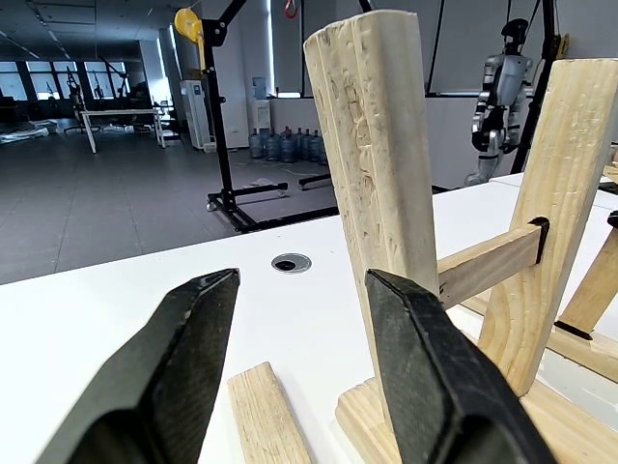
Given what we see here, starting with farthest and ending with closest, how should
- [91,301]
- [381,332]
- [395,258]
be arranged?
1. [91,301]
2. [395,258]
3. [381,332]

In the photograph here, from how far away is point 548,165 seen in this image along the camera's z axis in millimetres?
177

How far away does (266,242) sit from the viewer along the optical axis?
18.63 inches

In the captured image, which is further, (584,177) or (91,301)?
(91,301)

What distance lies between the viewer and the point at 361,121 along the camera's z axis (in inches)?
3.70

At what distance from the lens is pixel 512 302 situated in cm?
21.5

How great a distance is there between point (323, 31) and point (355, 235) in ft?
0.229

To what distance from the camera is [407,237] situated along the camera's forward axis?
0.105 meters

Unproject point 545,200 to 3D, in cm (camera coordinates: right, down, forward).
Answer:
(14.7, -3.3, 18.3)

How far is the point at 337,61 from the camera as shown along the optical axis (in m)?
0.091

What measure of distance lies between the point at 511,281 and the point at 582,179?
0.256 ft

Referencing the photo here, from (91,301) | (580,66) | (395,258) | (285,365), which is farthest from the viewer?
(91,301)

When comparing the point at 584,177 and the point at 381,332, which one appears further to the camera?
the point at 584,177

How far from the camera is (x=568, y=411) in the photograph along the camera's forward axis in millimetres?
215

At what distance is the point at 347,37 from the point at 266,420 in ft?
0.746

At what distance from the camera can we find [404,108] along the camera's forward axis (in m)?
0.088

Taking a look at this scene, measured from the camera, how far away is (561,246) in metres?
0.182

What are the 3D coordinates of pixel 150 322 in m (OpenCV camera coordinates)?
(-0.035, 0.015, 0.065)

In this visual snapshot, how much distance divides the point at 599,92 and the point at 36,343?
473 mm

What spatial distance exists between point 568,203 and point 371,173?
15.2cm

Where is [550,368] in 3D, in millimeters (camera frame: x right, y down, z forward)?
(215, 103, 260)

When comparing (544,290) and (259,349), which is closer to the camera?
(544,290)

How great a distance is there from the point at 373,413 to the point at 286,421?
2.47 inches
